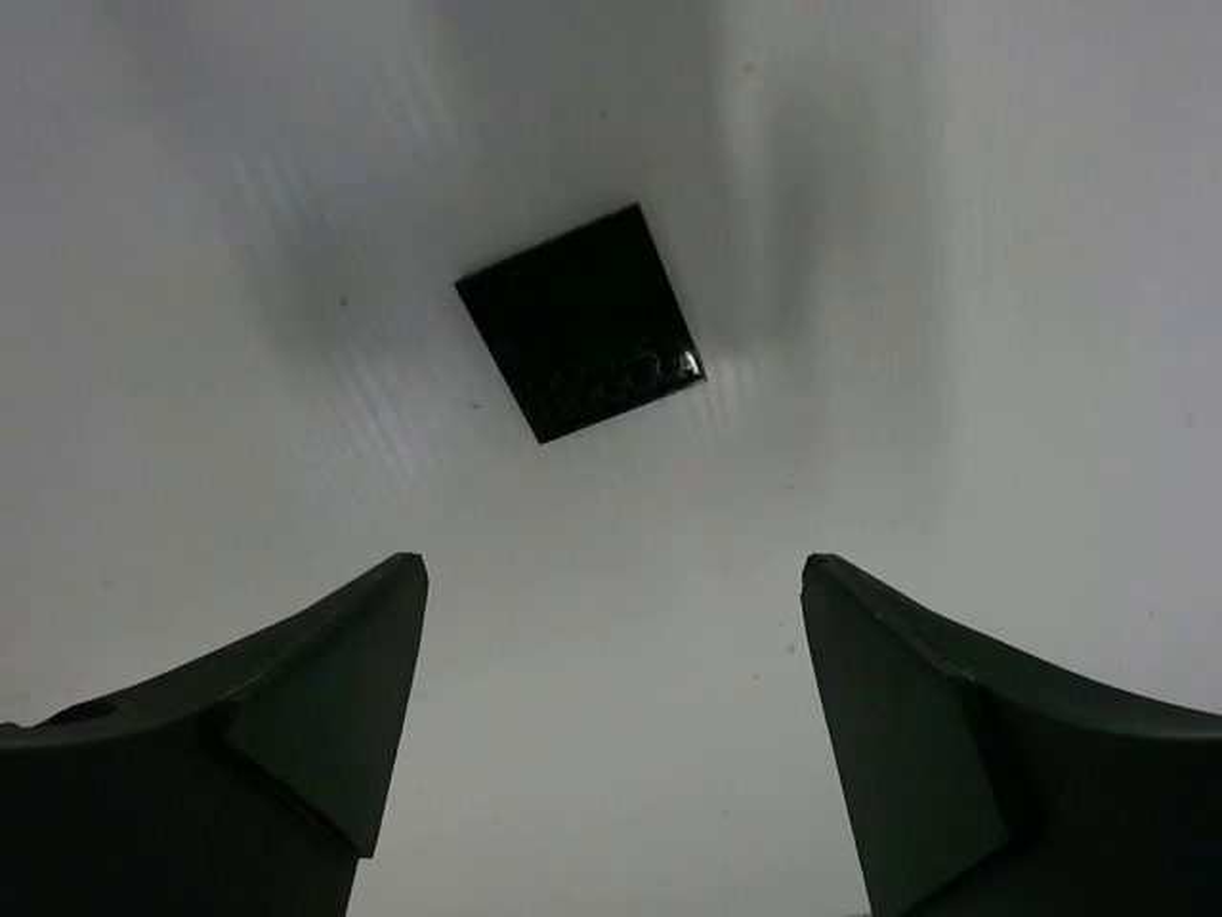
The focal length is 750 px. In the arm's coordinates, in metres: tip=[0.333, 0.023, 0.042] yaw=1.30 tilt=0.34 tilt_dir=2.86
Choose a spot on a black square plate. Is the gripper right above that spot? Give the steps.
Black square plate: pixel (579, 319)
Going straight down, the gripper lands at: (611, 435)
Offset right in the image ≈ -0.007 m
Offset up in the image ≈ 0.032 m
Image right, in the arm's axes = (cos(yaw), sin(yaw)) = (cos(1.30), sin(1.30)) = (0.267, 0.964)
Image up, in the arm's axes = (-sin(yaw), cos(yaw)) = (-0.964, 0.267)
Move = offset right × image right + offset up × image up = -0.007 × (0.267, 0.964) + 0.032 × (-0.964, 0.267) = (-0.033, 0.002) m
New position = tip + move = (0.333, 0.023) + (-0.033, 0.002) = (0.300, 0.025) m
Distance to move = √((-0.033)² + 0.002²) = 0.033 m
Lined up (within 0.02 m)? 0.033 ≥ 0.02, so no
